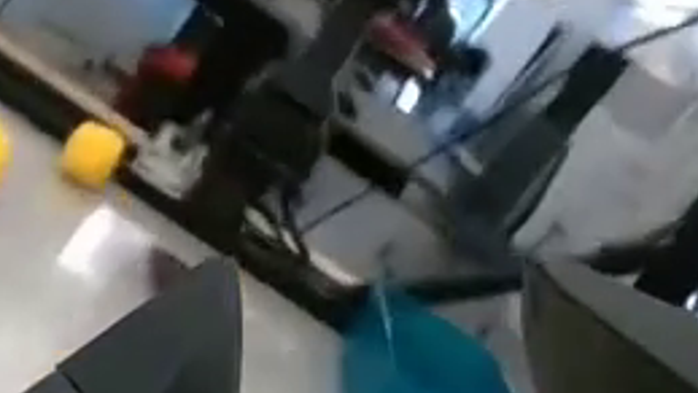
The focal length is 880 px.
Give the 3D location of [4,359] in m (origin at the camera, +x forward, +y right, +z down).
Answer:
(0.439, -0.177, 0.083)

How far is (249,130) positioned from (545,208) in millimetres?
3784

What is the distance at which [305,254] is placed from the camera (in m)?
0.80

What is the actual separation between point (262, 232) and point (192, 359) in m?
0.73

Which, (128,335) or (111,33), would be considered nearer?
(128,335)

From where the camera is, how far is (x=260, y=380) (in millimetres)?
603

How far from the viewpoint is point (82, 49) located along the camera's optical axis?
3.62 meters

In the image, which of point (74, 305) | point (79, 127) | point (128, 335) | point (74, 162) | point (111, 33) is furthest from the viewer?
point (111, 33)

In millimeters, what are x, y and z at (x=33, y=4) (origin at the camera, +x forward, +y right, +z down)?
(3595, -1342, -818)

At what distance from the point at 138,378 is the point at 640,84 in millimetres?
4436

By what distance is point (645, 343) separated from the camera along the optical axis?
80 mm

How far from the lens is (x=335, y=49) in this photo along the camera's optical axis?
73.9 cm

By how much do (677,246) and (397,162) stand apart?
636 mm

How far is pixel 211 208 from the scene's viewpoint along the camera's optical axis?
75.7cm

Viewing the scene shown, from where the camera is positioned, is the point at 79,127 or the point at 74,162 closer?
the point at 74,162

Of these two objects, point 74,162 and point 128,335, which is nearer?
point 128,335

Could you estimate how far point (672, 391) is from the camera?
7.3 cm

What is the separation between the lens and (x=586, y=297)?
9.2 cm

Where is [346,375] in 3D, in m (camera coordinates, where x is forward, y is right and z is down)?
(0.684, -0.004, 0.138)

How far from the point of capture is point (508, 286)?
2.612 ft

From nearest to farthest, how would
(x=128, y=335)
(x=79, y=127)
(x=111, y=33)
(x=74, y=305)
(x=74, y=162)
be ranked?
(x=128, y=335) < (x=74, y=305) < (x=74, y=162) < (x=79, y=127) < (x=111, y=33)

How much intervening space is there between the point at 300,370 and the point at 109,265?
165 mm

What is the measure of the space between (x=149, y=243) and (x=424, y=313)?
0.24m
